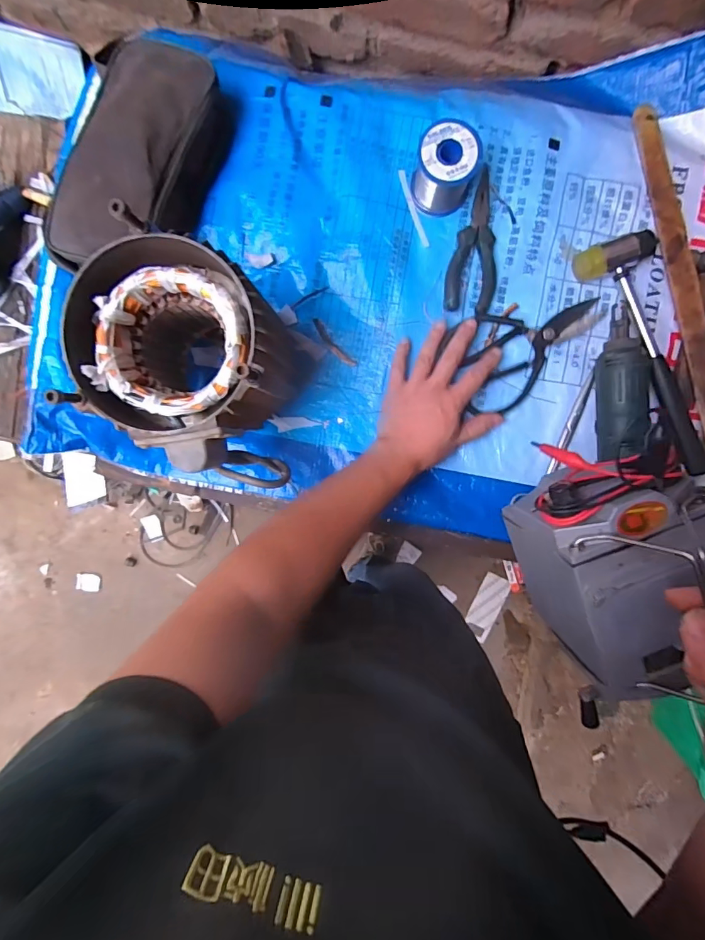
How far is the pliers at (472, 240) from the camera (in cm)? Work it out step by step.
Edges: (485, 165), (455, 312)
Physical size parallel to the image plane: about 16.6 cm
Size in pixels = sqrt((485 - 455)^2 + (312 - 165)^2) = 150 px
Focal length: about 450 px
Distance = focal length * physical size / size in pixels = 450 * 16.6 / 150 = 49.8 cm
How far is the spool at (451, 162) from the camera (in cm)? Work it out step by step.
Edges: (456, 120), (436, 216)
Physical size parallel to the image plane: about 10.4 cm
Size in pixels = sqrt((456 - 436)^2 + (216 - 120)^2) = 98 px
Distance = focal length * physical size / size in pixels = 450 * 10.4 / 98 = 47.8 cm
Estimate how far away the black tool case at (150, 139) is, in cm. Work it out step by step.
Edges: (168, 43), (76, 271)
Physical size parallel to the image plane: about 25.8 cm
Size in pixels = sqrt((168 - 76)^2 + (271 - 43)^2) = 246 px
Distance = focal length * physical size / size in pixels = 450 * 25.8 / 246 = 47.2 cm
